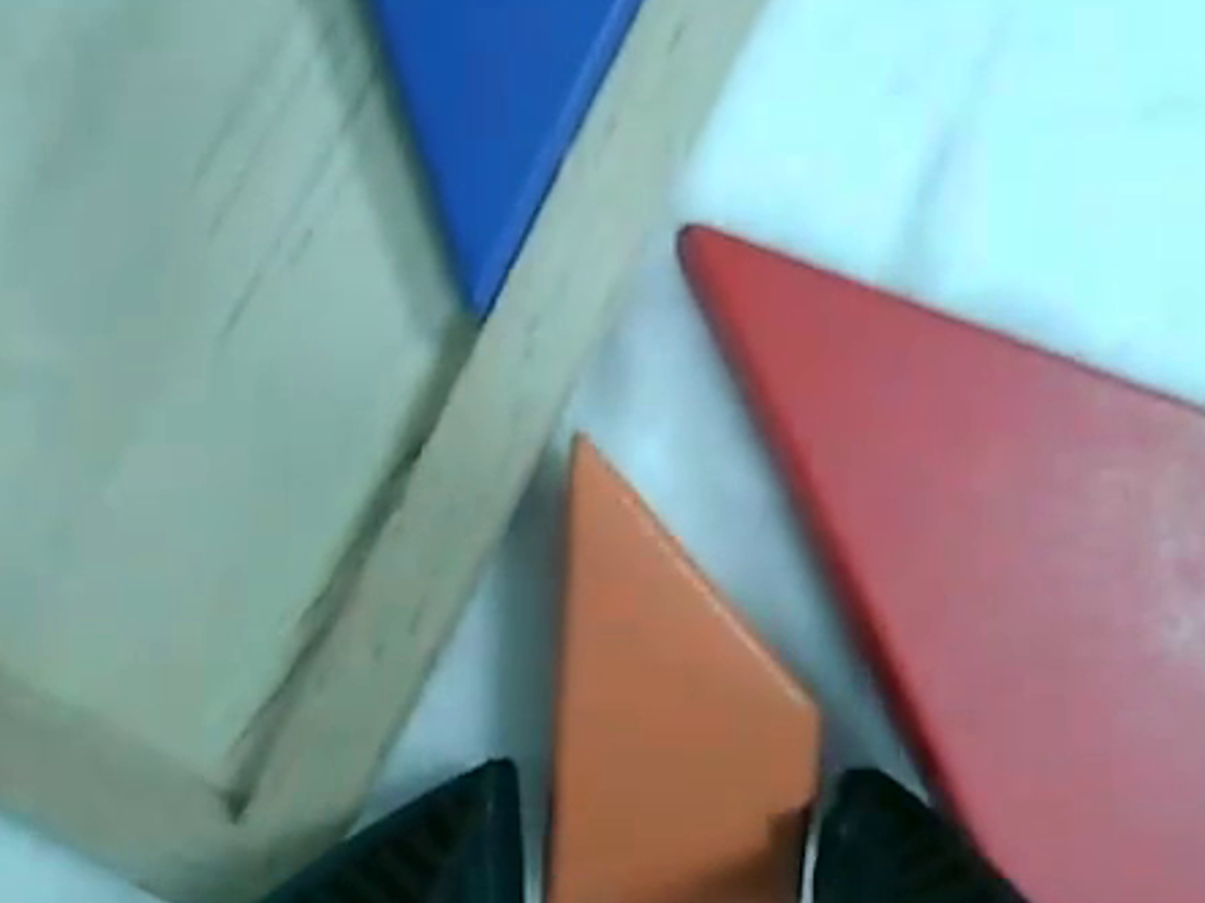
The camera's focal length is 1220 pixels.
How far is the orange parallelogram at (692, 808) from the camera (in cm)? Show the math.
True span: about 2.6 cm
Edge pixels: (550, 800), (816, 816)
Span in the image = sqrt((816 - 550)^2 + (816 - 800)^2) = 266 px
Distance from the camera = focal length * true span / span in the image = 1220 * 2.6 / 266 = 11.9 cm
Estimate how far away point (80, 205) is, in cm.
11.8
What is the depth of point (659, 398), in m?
0.123
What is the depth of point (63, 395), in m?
0.120
